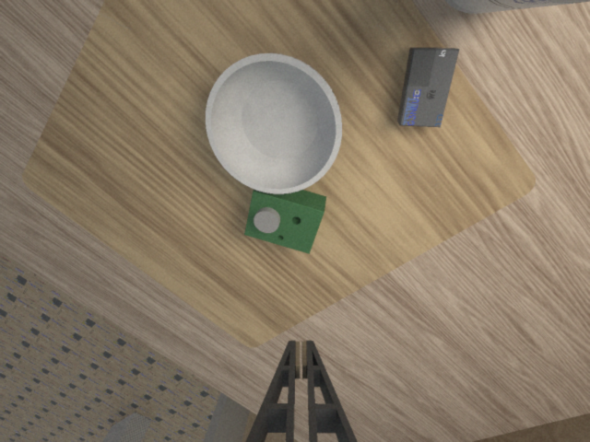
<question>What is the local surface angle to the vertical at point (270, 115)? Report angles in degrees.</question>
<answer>90 degrees</answer>
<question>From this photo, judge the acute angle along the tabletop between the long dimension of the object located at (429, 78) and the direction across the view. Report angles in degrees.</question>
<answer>90 degrees</answer>
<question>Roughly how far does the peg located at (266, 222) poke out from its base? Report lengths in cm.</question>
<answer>0.7 centimetres</answer>
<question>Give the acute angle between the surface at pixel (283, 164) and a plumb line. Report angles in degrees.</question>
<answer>52 degrees</answer>
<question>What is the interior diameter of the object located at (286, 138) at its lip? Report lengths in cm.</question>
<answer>9.2 centimetres</answer>
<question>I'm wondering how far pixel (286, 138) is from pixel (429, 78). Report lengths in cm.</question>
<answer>11.2 centimetres</answer>
